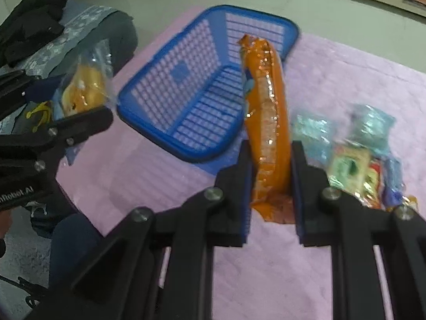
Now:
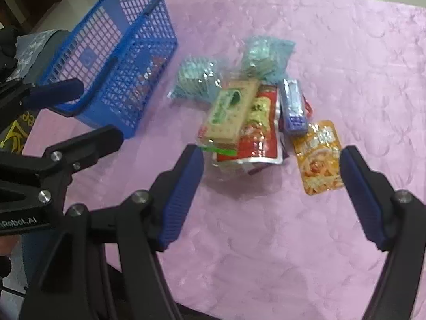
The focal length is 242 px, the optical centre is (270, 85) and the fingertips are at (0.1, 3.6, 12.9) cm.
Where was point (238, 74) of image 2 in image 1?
[347, 140]
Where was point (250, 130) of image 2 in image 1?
[364, 200]
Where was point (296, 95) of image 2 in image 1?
[399, 172]
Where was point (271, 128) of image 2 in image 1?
[378, 200]
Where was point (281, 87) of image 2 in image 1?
[387, 161]
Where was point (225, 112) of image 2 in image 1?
[344, 179]
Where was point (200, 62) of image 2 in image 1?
[317, 120]
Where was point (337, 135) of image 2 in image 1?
[419, 210]
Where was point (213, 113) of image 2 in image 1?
[332, 177]
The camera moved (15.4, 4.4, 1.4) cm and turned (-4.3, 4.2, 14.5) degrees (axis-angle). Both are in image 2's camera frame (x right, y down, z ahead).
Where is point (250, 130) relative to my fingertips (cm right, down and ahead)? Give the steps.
Match in image 1: (364, 200)
Lens distortion: too large to triangulate
Depth by eye ~ 27.2 cm
Right of the camera ~ -2.3 cm
Down from the camera ~ 5.2 cm
Offset = (right, down, depth) - fingertips = (-2.3, 5.2, 27.2) - (0.1, 3.6, 12.9) = (-2.4, 1.6, 14.3) cm
Between the fingers? no
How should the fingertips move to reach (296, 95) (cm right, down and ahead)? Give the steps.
Match in image 1: (399, 172)
Lens distortion: too large to triangulate
Depth by eye ~ 30.6 cm
Right of the camera = (x - centre x) * depth / focal length = (296 - 270) * 30.6 / 242 = 3.3 cm
Down from the camera = (y - centre y) * depth / focal length = (95 - 85) * 30.6 / 242 = 1.3 cm
Offset = (right, down, depth) - fingertips = (3.3, 1.3, 30.6) - (0.1, 3.6, 12.9) = (3.2, -2.3, 17.7) cm
Between the fingers? no
